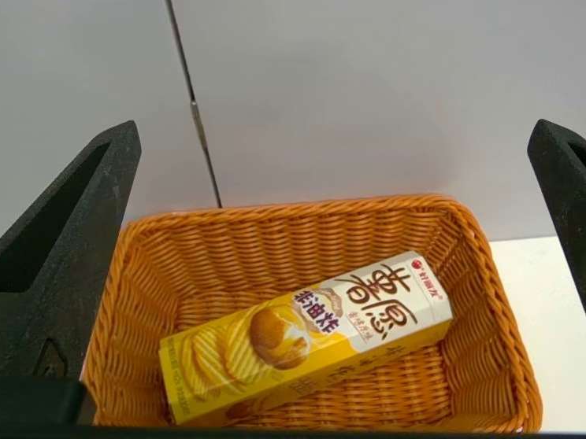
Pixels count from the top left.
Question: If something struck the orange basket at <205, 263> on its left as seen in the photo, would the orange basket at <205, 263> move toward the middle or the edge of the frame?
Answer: The middle.

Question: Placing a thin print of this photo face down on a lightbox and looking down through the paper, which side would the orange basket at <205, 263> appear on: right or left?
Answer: Right.

